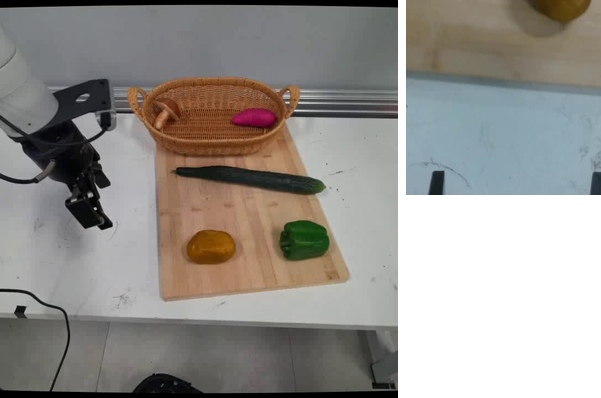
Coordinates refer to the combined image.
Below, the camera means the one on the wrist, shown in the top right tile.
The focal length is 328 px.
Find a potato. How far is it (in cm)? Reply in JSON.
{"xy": [562, 3], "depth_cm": 26.9}
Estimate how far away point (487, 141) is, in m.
0.329
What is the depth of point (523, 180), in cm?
33.7
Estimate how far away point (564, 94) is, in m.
0.324
